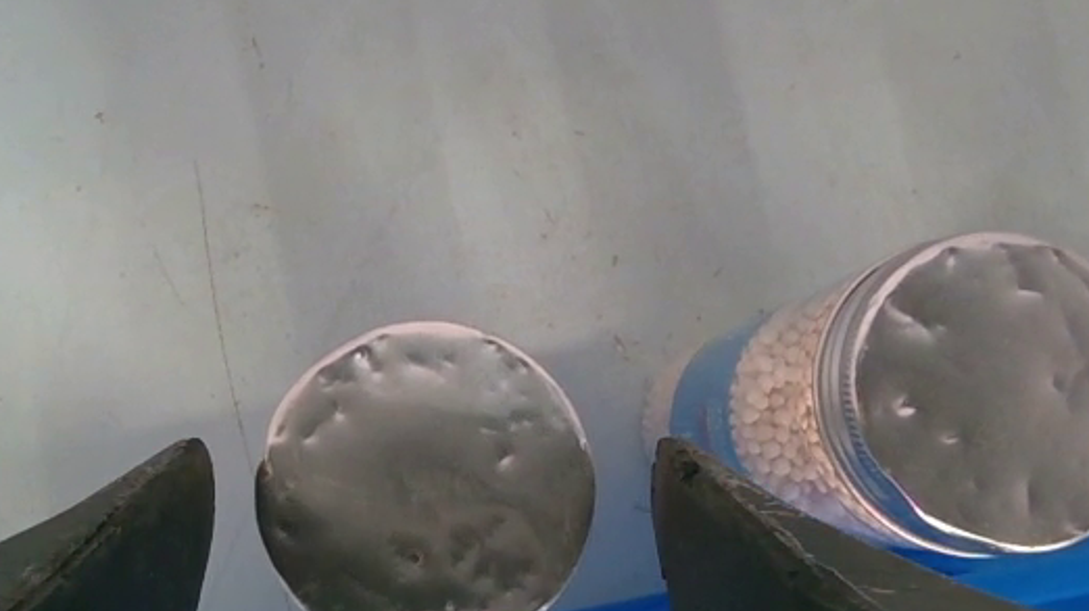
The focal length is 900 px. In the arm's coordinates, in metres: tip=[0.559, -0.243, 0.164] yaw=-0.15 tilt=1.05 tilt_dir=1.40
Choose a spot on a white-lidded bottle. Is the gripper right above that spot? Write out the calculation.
White-lidded bottle: pixel (424, 478)
Spot straight below the gripper: (431, 460)
Gap right in the picture: about -0.001 m
Gap up in the picture: about -0.002 m
Picture right, in the arm's axes = (cos(yaw), sin(yaw)) = (cos(-0.15), sin(-0.15)) = (0.989, -0.149)
Picture up, in the arm's axes = (-sin(yaw), cos(yaw)) = (0.149, 0.989)
Move = gap right * picture right + gap up * picture up = -0.001 * (0.989, -0.149) + (-0.002) * (0.149, 0.989) = (-0.001, -0.002) m
Goal = tip + move = (0.559, -0.243) + (-0.001, -0.002) = (0.558, -0.245) m
Distance to move = sqrt((-0.001)^2 + (-0.002)^2) = 0.002 m
Lined up (within 0.02 m)? 0.002 < 0.02, so yes
